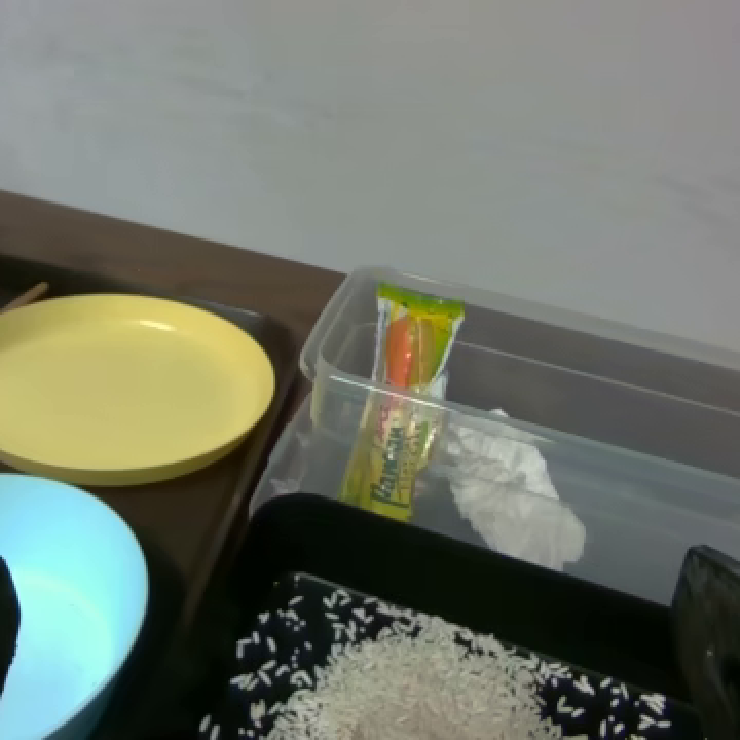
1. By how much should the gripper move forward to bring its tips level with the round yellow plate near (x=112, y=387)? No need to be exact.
0.29 m
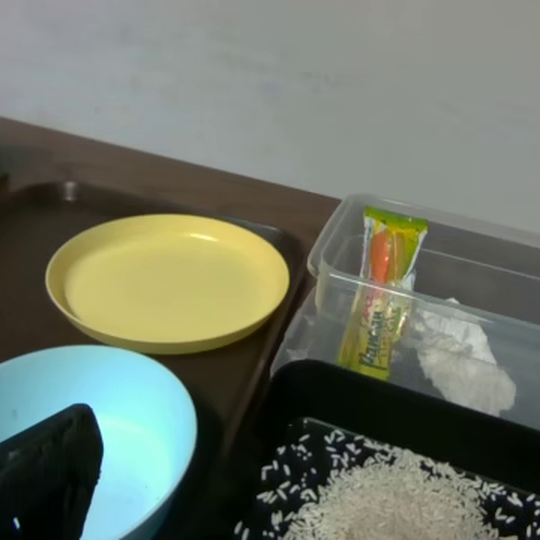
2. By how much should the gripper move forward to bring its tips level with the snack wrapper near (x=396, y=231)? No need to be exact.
0.26 m
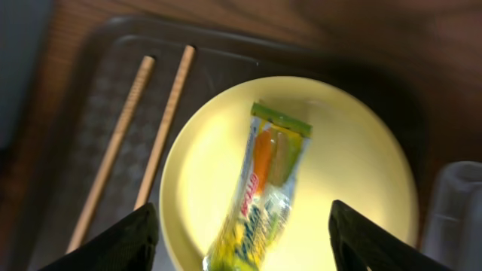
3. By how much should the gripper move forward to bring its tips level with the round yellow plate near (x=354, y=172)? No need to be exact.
0.09 m
